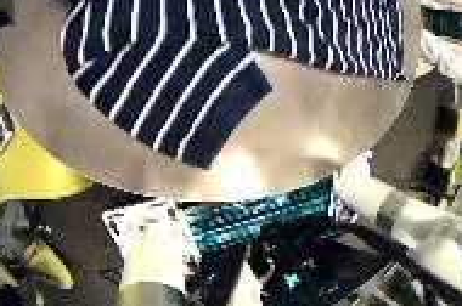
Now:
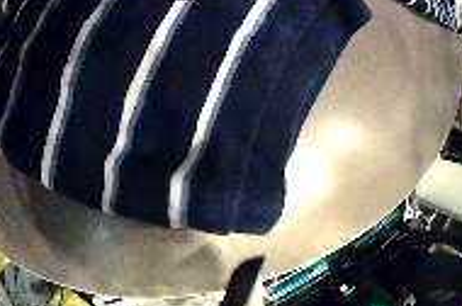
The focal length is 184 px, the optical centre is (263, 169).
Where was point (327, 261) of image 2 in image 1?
[259, 223]
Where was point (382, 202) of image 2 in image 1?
[283, 181]
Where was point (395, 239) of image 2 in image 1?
[319, 227]
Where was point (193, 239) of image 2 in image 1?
[181, 168]
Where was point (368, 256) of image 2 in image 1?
[293, 232]
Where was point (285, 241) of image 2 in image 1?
[220, 182]
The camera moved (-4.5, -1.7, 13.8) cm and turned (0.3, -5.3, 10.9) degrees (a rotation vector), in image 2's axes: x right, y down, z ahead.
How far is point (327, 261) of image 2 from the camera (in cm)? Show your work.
In image 1: (259, 223)
Lens distortion: too large to triangulate
Depth by eye ≈ 23.7 cm
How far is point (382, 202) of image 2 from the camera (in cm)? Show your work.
In image 1: (283, 181)
Lens distortion: too large to triangulate
Depth by eye ≈ 14.2 cm
